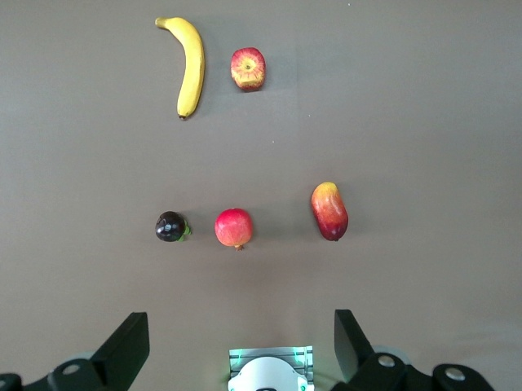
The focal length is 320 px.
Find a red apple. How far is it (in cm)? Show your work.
Location: (247, 64)
Edges: (248, 47), (248, 90)
Size in the image = 90 − 47 = 43 px
Physical size ≈ 7.4 cm
Distance = focal length × physical size / size in the image = 320 × 7.4 / 43 = 55.1 cm
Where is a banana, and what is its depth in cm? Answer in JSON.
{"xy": [185, 32], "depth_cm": 58.4}
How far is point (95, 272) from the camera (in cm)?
70.5
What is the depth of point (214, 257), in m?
0.695
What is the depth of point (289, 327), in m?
0.727
